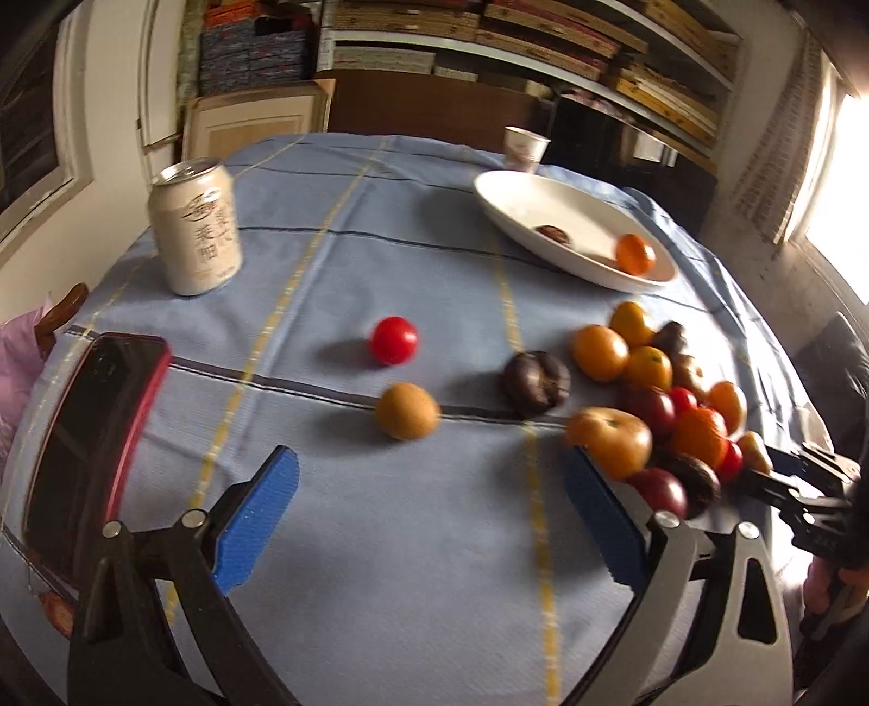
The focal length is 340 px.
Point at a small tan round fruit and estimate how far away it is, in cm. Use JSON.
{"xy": [405, 413], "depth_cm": 14.7}
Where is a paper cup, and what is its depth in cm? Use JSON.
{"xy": [523, 148], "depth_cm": 45.3}
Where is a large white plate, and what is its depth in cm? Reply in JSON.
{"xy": [520, 202], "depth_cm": 38.4}
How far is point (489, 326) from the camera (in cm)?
22.5
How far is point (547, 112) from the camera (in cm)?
101.9
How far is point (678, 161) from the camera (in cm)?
101.1
